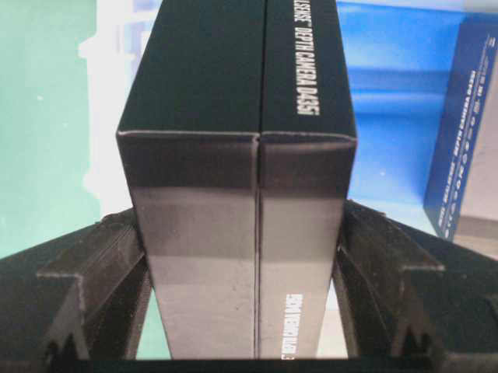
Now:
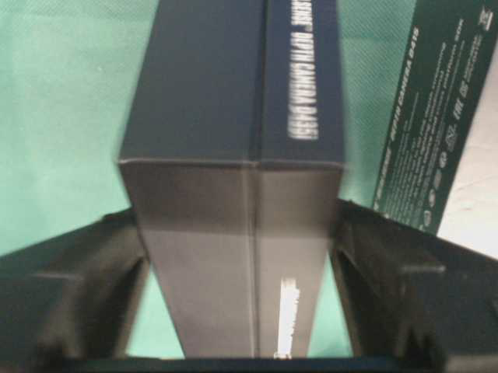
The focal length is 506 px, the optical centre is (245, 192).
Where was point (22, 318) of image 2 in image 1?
on the gripper
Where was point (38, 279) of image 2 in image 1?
on the gripper
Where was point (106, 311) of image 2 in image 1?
on the gripper
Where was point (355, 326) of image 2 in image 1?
on the gripper
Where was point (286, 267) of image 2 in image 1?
out of view
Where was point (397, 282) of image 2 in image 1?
on the gripper
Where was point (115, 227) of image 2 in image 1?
on the gripper
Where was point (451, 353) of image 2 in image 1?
on the gripper
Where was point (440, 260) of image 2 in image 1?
on the gripper
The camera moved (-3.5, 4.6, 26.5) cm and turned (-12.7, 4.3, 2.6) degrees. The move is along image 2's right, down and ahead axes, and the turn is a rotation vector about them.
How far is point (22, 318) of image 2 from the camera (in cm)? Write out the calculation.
Match in image 1: it moves with the camera, so can't triangulate
Depth by eye ≈ 8.0 cm
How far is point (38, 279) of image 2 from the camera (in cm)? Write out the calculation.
Match in image 1: it moves with the camera, so can't triangulate
Depth by eye ≈ 9.2 cm
